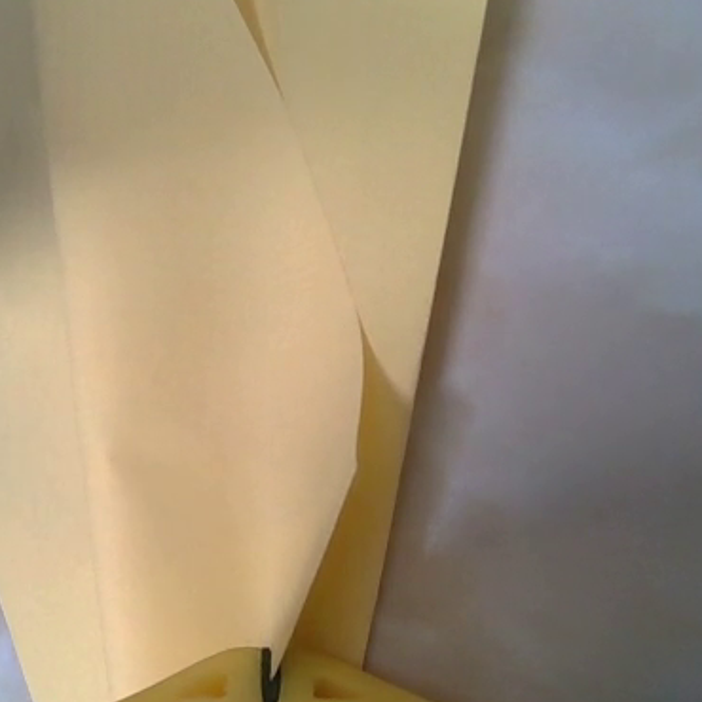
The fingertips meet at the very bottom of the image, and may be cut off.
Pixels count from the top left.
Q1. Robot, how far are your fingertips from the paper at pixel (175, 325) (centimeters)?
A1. I'd put it at 4.8 centimeters.

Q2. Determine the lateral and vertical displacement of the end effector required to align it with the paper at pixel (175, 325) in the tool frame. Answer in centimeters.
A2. Go 1.3 centimeters to the left and 4.0 centimeters up.

